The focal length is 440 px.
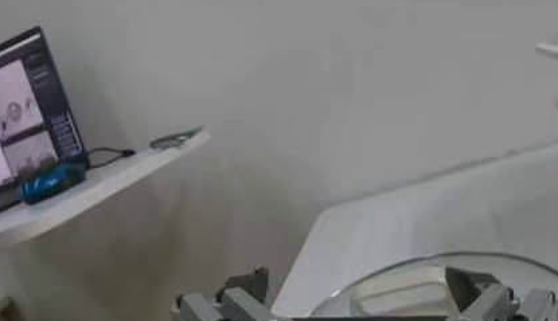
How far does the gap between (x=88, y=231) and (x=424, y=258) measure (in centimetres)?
76.3

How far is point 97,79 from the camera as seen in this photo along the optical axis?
877mm

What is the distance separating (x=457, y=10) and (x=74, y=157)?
66.8 centimetres

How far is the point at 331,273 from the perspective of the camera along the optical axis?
0.543 meters

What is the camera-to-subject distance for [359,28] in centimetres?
69.6

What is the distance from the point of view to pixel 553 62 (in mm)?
616

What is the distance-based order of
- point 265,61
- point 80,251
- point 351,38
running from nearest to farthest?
point 351,38
point 265,61
point 80,251

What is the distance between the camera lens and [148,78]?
2.763ft

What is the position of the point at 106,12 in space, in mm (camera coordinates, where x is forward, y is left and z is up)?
(831, 301, 262)

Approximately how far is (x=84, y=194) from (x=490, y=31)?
584 millimetres

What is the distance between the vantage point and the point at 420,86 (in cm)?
69.0

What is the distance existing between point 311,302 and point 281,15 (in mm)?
462

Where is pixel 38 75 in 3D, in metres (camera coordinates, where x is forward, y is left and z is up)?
(0.794, 0.398, 0.141)

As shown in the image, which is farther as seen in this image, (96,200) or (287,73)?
(287,73)

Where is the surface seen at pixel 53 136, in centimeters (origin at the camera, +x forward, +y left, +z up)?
(80.2, 37.9, 4.0)

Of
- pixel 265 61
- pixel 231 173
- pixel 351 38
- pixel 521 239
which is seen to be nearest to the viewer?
pixel 521 239

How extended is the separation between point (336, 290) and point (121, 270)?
2.114 ft

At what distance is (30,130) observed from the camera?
2.679 feet

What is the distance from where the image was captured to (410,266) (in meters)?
0.480

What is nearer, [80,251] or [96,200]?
[96,200]

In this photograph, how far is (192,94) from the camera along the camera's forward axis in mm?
824

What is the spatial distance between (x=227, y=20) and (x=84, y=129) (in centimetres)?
37.6

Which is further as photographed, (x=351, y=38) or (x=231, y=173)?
(x=231, y=173)
